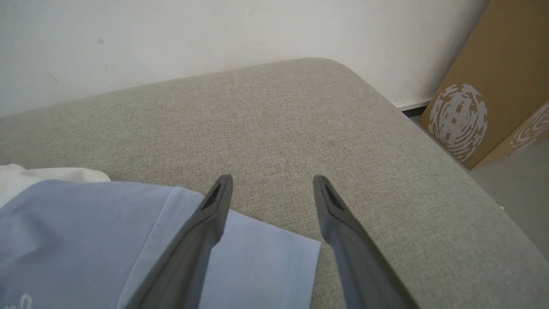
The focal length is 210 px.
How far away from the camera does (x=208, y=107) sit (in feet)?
0.941

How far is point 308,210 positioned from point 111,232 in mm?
149

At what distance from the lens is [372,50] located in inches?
22.25

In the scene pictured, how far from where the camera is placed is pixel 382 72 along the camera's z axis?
631 mm

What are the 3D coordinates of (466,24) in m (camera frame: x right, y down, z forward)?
(0.559, -0.374, 0.579)

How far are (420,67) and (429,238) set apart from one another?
0.683 metres

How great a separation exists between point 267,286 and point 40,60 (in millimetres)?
564

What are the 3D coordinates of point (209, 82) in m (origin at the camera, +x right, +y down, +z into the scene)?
(-0.102, -0.115, 0.344)

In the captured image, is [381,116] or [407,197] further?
[381,116]

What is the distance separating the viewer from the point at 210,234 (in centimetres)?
7.8

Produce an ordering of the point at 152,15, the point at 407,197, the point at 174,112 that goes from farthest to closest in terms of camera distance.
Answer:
the point at 152,15, the point at 174,112, the point at 407,197

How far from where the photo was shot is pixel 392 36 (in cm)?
54.9

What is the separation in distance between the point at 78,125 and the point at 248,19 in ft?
1.160

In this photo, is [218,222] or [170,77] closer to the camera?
[218,222]

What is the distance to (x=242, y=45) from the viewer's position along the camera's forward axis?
18.42 inches

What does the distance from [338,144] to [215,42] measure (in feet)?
1.193

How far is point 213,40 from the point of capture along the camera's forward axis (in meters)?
0.443

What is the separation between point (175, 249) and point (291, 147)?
0.592 ft

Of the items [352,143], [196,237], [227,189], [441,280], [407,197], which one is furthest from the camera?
[352,143]

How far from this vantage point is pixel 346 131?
25.7cm

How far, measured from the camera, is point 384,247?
0.166m

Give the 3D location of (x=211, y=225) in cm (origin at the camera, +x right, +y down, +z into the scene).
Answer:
(-2.3, 2.7, 7.9)

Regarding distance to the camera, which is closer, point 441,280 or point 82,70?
point 441,280
